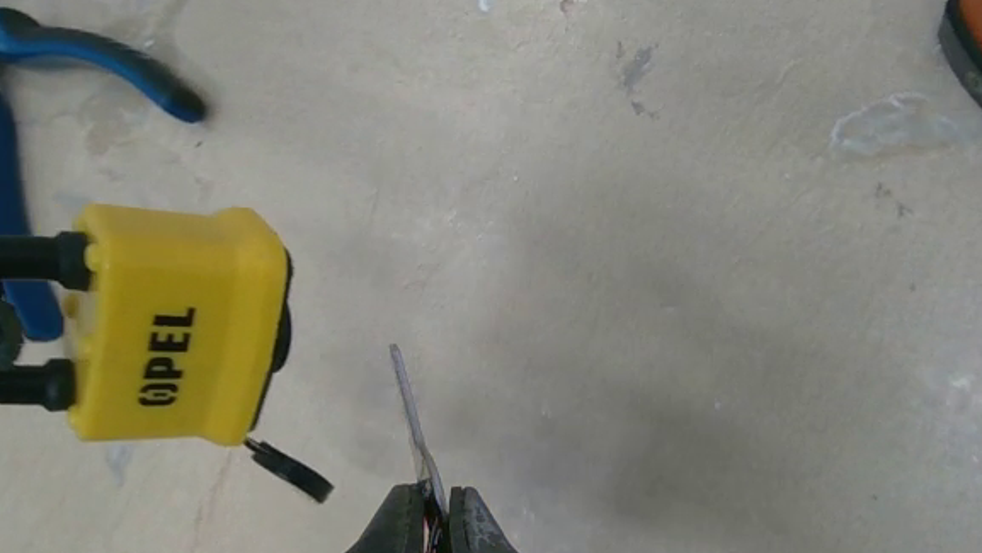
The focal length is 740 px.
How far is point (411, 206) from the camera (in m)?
0.227
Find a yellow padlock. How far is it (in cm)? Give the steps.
Location: (182, 310)
Edge pixels: (177, 436), (183, 214)
Size in the image = sqrt((183 - 177)**2 + (436 - 214)**2) = 222 px
Real size ~ 4.4 cm
Depth = focal length * real size / size in the image = 740 * 4.4 / 222 = 14.7 cm
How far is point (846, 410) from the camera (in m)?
0.176
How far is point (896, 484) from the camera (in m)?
0.172
